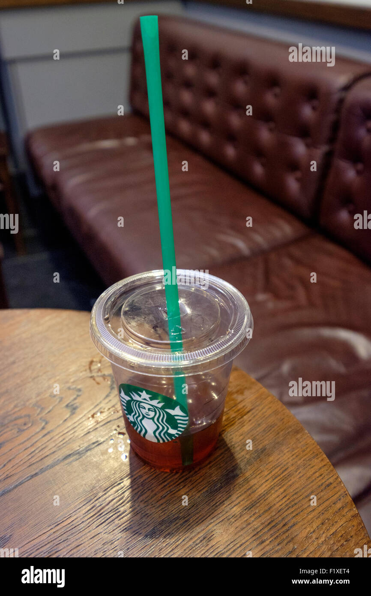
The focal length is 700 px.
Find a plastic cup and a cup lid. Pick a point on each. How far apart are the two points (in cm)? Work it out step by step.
Plastic cup: at (169, 366), depth ≈ 38.8 cm
Cup lid: at (148, 323), depth ≈ 42.0 cm
Offset in the image plane ≈ 2.6 cm
Depth offset = 42.0 − 38.8 = 3.2 cm
Distance = √(offset in the image plane² + depth offset²) = √(2.6² + 3.2²) = 4.1 cm
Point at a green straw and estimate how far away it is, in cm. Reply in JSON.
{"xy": [166, 204], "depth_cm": 38.4}
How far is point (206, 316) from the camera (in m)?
0.426
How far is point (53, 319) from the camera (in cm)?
57.7
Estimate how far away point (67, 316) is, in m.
0.580
